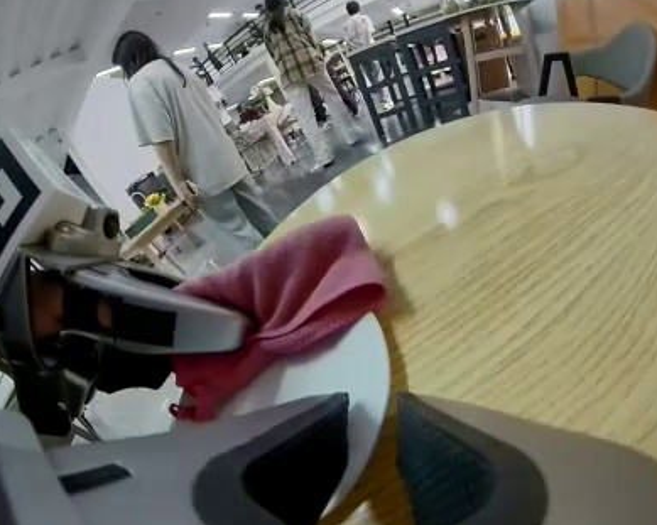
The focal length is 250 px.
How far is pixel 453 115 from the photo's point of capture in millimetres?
1844

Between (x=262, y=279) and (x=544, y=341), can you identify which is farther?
(x=262, y=279)

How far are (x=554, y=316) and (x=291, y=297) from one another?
0.145 meters

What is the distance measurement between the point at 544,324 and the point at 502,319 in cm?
2.0

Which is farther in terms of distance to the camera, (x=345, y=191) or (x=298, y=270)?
(x=345, y=191)

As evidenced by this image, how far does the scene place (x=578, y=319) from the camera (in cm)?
8.0

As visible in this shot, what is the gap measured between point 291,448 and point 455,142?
32.4 cm

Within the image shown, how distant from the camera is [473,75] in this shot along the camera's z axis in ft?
4.355

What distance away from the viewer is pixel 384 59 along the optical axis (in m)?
1.749

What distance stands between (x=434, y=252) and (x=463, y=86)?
7.231 feet

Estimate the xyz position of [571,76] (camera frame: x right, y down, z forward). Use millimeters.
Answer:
(1013, -834, 645)

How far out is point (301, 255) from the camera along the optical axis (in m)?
0.161

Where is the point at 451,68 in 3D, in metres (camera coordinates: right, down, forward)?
(0.886, -1.507, 1.518)

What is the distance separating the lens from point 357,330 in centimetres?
13.5

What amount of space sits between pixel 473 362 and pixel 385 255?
0.328 ft

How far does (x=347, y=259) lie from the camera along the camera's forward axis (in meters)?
0.158

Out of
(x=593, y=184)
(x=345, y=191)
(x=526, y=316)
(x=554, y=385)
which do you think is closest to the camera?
(x=554, y=385)

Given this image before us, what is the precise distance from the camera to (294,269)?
161 millimetres

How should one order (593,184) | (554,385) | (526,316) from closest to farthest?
(554,385), (526,316), (593,184)

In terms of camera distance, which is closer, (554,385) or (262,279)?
(554,385)

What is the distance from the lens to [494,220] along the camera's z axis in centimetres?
15.0

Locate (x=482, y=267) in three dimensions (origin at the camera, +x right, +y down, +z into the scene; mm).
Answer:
(89, 3, 130)

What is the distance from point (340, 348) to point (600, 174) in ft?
0.750
